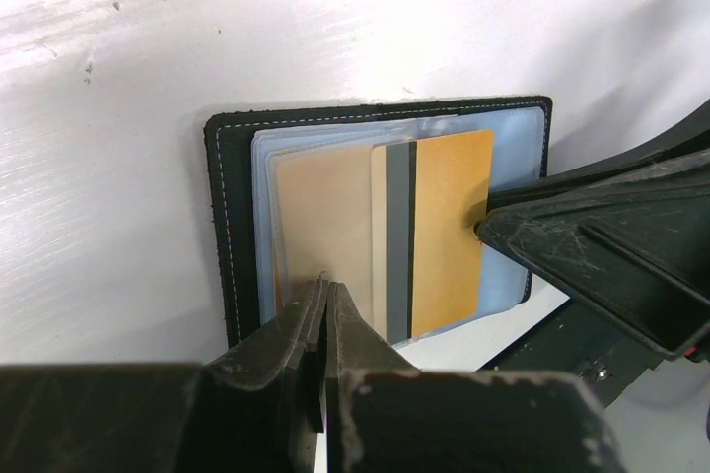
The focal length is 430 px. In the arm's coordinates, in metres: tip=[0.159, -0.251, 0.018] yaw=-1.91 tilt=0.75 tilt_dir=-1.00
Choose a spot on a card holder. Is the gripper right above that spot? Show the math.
Card holder: pixel (232, 128)
Spot straight below the gripper: (312, 276)
Offset right in the image ≈ -0.028 m
Offset up in the image ≈ 0.055 m
Image right, in the arm's axes = (cos(yaw), sin(yaw)) = (cos(-1.91), sin(-1.91)) = (-0.333, -0.943)
Image up, in the arm's axes = (-sin(yaw), cos(yaw)) = (0.943, -0.333)
Move = offset right · image right + offset up · image up = -0.028 · (-0.333, -0.943) + 0.055 · (0.943, -0.333) = (0.061, 0.008) m
New position = tip + move = (0.159, -0.251) + (0.061, 0.008) = (0.220, -0.243) m
Distance to move = √(0.061² + 0.008²) = 0.062 m
Lined up (within 0.02 m)? 0.062 ≥ 0.02, so no
